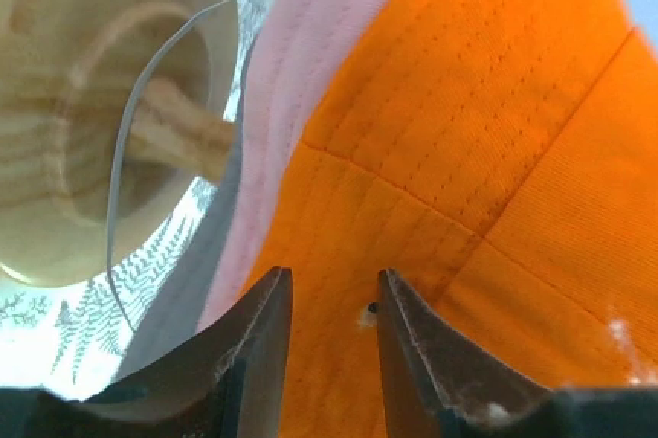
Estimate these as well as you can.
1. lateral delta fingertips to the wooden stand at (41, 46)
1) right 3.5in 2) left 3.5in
2
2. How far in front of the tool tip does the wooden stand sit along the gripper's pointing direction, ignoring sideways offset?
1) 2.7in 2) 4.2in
1
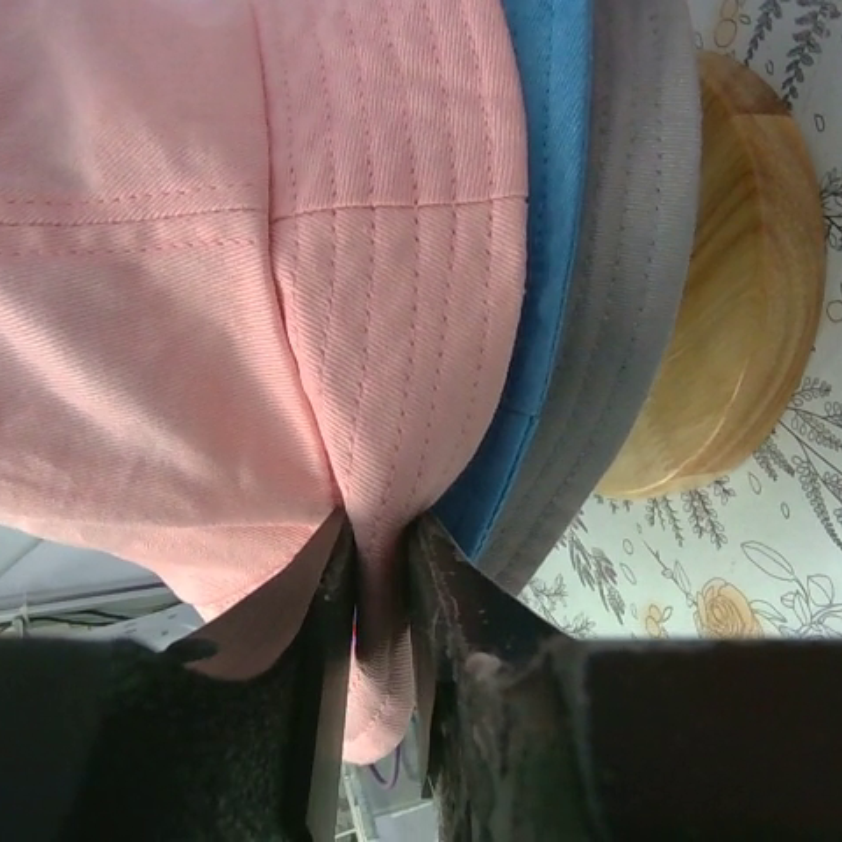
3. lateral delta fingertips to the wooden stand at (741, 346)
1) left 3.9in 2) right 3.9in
2
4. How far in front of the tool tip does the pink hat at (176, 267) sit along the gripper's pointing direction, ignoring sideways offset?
0.6in
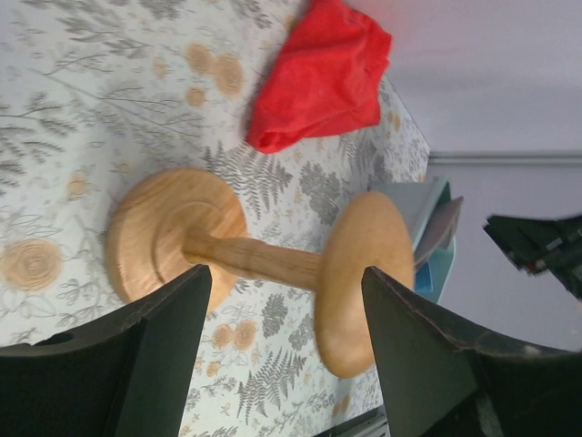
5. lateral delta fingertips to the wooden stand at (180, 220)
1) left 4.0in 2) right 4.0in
1
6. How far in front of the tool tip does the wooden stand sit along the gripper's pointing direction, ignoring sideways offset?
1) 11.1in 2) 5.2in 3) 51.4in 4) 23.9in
2
